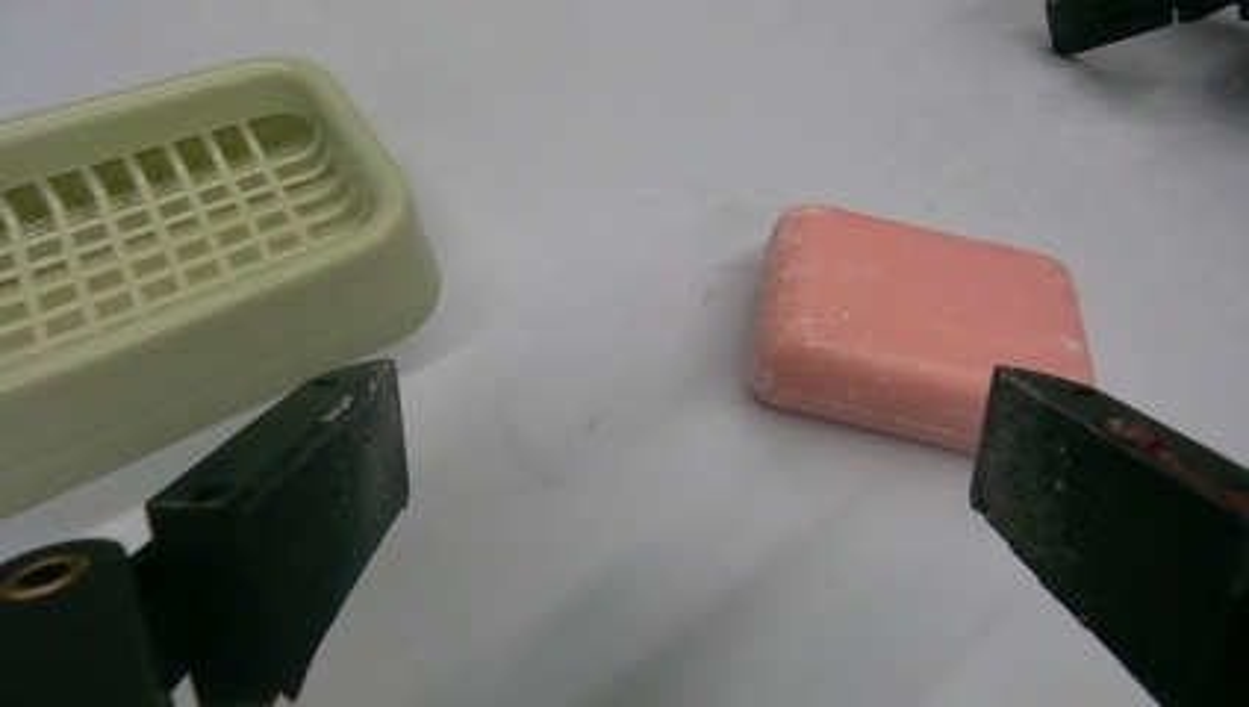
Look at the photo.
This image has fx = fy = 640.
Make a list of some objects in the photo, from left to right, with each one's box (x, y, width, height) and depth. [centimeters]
- light green soap dish: [0, 59, 439, 459], 15.8 cm
- pink soap bar: [748, 206, 345, 248], 14.4 cm

